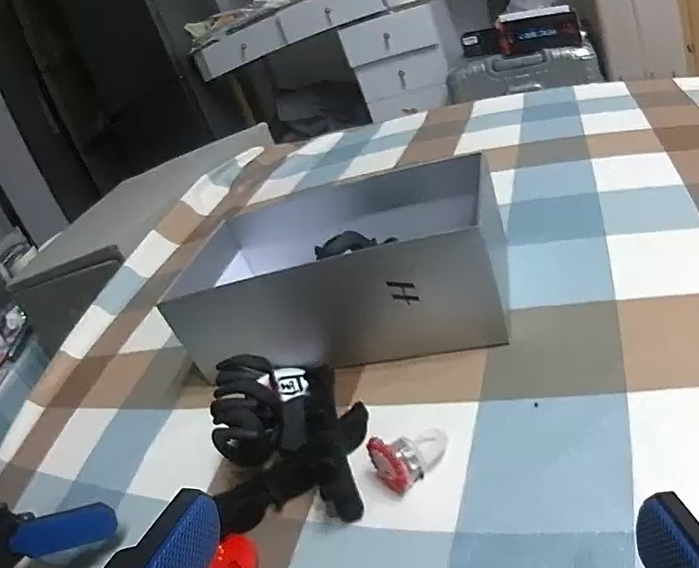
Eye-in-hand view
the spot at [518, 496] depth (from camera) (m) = 0.160
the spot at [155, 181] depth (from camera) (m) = 0.780
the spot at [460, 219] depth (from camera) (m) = 0.299
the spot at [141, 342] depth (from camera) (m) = 0.394
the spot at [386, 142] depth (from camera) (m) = 0.590
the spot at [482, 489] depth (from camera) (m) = 0.169
